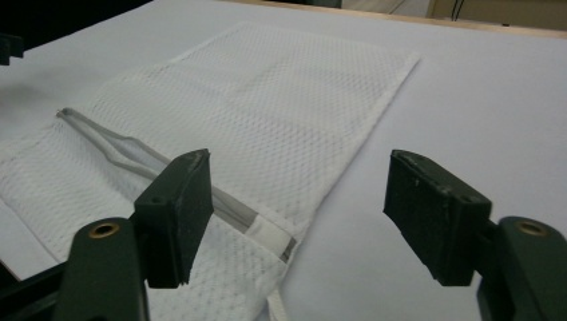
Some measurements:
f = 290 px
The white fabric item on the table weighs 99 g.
Depth estimate for the bag seen at (x=268, y=94), please. Roughly is fine. -> 31 centimeters
what's the real distance the bag seen at (x=268, y=94) to pixel (x=444, y=280)
Roughly is fine. -> 26 centimeters
What's the depth to pixel (x=445, y=274)? Roughly is fine. -> 7 centimeters
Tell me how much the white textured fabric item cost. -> Can't tell from the photo.
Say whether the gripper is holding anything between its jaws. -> No, it isn't.
Please estimate how far pixel (x=167, y=98) lies from pixel (x=445, y=274). Roughly is fine. -> 32 centimeters
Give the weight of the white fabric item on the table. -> The white fabric item weighs 99 g.
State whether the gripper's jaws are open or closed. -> Open.
